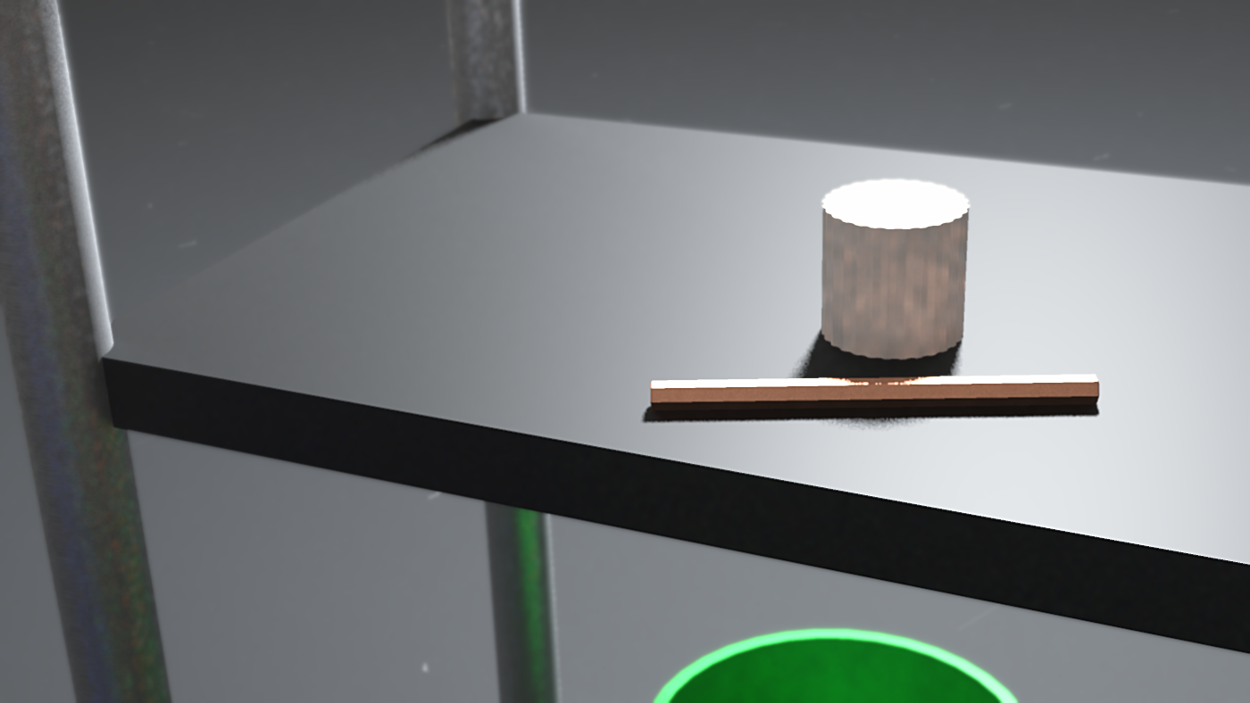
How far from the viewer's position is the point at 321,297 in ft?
1.19

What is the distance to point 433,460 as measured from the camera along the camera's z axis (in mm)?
315

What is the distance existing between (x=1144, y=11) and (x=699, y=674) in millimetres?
1134

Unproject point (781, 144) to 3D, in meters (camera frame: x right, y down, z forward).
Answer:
(0.038, -0.051, 0.445)

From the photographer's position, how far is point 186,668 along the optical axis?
0.64 meters

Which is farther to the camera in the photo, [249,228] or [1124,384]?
[249,228]

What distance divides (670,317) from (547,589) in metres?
0.21

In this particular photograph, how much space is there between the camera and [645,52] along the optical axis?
4.565 feet

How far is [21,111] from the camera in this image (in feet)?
1.04

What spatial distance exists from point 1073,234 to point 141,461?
512 millimetres

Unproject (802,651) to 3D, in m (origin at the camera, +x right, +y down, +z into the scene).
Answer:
(0.046, 0.077, 0.466)

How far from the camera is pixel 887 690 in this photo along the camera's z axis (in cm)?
46.6

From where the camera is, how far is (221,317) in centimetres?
35.6

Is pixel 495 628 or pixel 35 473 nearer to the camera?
pixel 35 473

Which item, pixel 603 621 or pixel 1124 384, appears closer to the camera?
pixel 1124 384

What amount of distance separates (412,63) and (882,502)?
45.23 inches

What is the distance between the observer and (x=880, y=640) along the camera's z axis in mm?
462

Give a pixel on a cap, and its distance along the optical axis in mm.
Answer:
[894,268], 320 mm
